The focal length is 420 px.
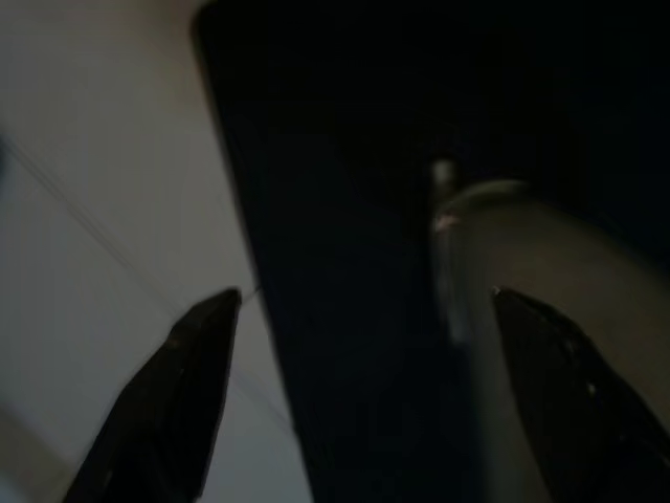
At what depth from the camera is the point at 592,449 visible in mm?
69

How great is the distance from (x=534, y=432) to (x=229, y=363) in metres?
0.069

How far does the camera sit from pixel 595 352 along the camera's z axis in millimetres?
76

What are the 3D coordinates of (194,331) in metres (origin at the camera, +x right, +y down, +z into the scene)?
(-0.028, 0.015, 0.080)

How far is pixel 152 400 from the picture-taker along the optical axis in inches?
2.66

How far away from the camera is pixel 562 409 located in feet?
0.251

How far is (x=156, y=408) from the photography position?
67 millimetres

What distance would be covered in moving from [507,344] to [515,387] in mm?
10

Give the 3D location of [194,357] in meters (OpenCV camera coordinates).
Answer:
(-0.027, 0.019, 0.076)

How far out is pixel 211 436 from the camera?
8.5 centimetres

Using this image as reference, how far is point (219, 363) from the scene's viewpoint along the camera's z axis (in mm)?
89

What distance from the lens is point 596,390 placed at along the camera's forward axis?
0.068 m

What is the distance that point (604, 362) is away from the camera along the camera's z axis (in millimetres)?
74

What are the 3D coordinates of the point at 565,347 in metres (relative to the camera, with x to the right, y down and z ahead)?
(0.042, 0.018, 0.076)
